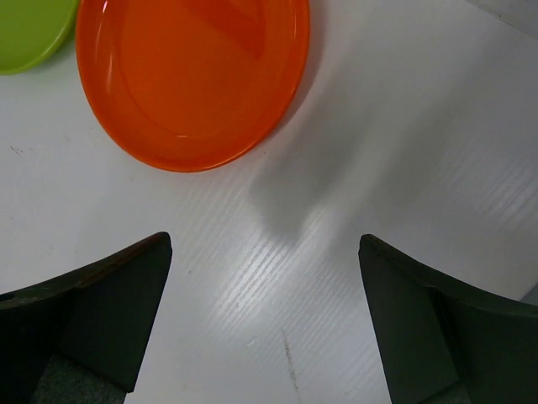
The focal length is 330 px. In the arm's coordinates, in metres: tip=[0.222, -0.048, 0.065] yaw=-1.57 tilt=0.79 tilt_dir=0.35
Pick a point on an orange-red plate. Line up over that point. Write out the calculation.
Orange-red plate: at (193, 76)
Where the gripper would land: (296, 219)
Gap right in the image ≈ -0.064 m
Gap up in the image ≈ 0.087 m
Image right, in the arm's axes = (cos(yaw), sin(yaw)) = (cos(-1.57), sin(-1.57)) = (0.001, -1.000)
Image up, in the arm's axes = (-sin(yaw), cos(yaw)) = (1.000, 0.001)
Move = gap right × image right + gap up × image up = -0.064 × (0.001, -1.000) + 0.087 × (1.000, 0.001) = (0.087, 0.064) m
Target = tip + move = (0.222, -0.048) + (0.087, 0.064) = (0.309, 0.016) m
Length of the move = √(0.087² + 0.064²) = 0.108 m
Lined up before moving (within 0.02 m)? 0.108 ≥ 0.02, so no
